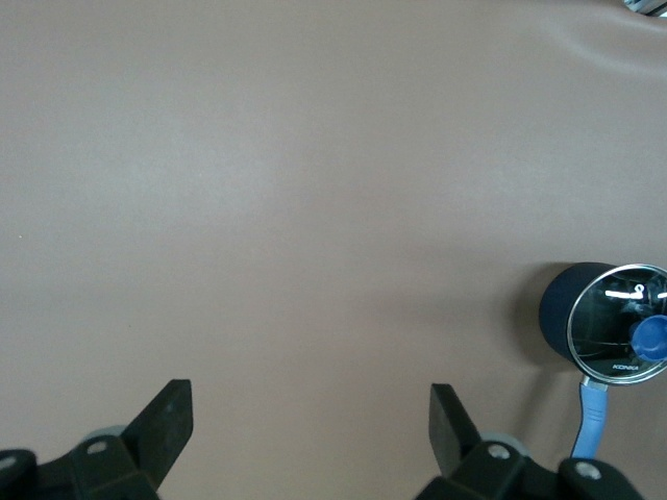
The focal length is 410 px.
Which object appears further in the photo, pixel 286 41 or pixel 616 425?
pixel 616 425

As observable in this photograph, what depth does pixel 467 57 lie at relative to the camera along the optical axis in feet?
1.91

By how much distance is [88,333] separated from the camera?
61.6cm

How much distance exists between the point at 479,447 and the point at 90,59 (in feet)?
2.26

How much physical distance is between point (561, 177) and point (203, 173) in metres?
0.54

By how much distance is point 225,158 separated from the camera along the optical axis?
0.59 m

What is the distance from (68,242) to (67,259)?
0.089 feet

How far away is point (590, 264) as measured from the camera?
60.9 cm

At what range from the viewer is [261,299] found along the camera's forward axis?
0.62 m

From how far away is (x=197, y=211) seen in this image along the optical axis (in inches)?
23.59

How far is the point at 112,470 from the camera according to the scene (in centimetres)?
9.6

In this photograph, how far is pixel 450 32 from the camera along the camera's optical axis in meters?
0.58

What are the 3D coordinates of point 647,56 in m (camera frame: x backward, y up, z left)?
(-0.589, 0.290, -0.456)

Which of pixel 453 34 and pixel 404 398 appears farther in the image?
pixel 404 398

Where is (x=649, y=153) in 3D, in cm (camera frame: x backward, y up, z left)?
(-60.5, 15.3, -47.3)

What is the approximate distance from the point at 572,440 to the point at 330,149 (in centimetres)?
60.9

